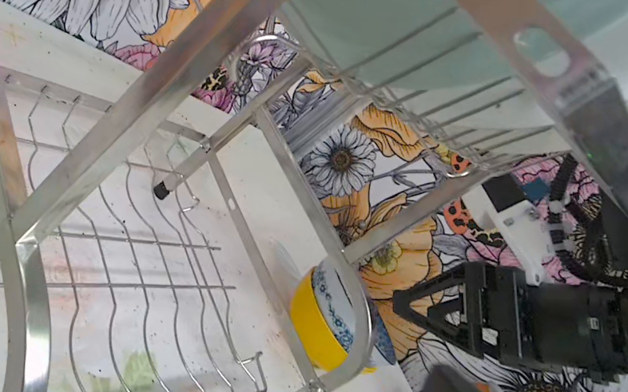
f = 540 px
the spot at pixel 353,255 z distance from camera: 47.1 cm.
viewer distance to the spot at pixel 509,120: 26.5 cm.
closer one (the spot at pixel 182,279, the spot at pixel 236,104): The spot at pixel 182,279.
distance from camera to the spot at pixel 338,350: 60.8 cm.
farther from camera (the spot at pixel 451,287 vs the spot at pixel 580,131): The spot at pixel 451,287.
